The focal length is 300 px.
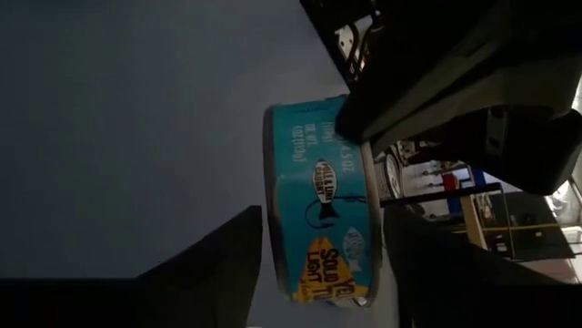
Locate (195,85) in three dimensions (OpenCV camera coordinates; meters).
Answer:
(-0.070, -0.058, 0.211)

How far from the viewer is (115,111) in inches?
6.16

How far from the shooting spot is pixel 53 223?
12.3cm

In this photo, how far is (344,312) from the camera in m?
0.33

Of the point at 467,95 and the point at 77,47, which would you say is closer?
the point at 467,95

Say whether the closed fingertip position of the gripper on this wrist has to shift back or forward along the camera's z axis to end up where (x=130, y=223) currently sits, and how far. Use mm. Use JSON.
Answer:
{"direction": "forward", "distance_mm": 41}

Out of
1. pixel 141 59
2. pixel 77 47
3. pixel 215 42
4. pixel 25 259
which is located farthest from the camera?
pixel 215 42

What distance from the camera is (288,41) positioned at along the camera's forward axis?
1.179ft

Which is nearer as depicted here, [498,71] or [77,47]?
[498,71]

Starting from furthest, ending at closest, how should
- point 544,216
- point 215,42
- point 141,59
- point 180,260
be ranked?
point 544,216 → point 215,42 → point 141,59 → point 180,260

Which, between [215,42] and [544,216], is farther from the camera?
[544,216]

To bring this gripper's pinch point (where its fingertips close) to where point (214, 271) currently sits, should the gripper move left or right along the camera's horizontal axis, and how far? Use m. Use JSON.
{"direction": "left", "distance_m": 0.027}

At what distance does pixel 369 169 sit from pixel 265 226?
0.543 ft

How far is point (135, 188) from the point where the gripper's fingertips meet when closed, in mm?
106

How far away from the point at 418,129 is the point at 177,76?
16.4 centimetres

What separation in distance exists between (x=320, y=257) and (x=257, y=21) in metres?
0.28

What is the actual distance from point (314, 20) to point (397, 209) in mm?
417

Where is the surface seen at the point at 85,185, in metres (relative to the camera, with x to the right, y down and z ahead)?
(-0.097, 0.009, 0.137)

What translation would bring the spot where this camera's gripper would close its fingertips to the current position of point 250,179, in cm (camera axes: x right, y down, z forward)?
(-4.5, -0.8, 13.1)

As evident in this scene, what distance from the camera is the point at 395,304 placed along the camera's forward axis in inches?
18.95

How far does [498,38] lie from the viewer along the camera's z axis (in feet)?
0.29

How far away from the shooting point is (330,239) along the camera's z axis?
0.09m

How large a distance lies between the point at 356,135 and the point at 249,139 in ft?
0.56

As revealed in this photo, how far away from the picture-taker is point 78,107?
0.14 metres

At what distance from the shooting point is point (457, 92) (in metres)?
0.09

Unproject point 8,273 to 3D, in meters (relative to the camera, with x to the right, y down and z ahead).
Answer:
(-0.106, 0.040, 0.109)

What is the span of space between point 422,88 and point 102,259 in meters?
0.15
